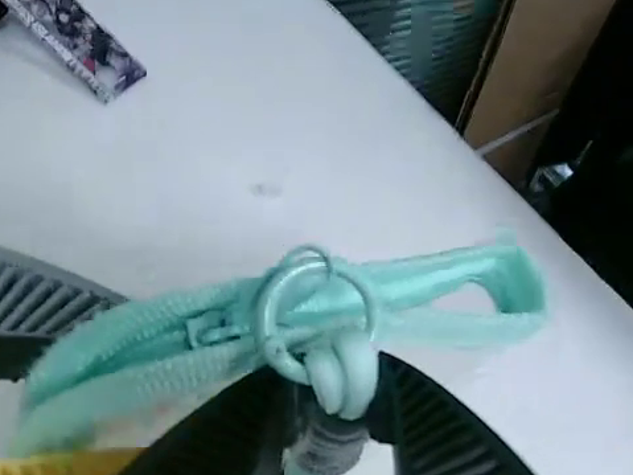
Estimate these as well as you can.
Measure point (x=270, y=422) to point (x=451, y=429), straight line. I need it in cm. 3.2 cm
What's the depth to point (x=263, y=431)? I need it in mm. 103 mm
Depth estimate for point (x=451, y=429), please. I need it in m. 0.102 m
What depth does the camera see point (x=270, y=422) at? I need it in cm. 10.6 cm
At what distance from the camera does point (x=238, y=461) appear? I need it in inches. 3.8 in
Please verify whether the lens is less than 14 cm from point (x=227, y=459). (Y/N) Y
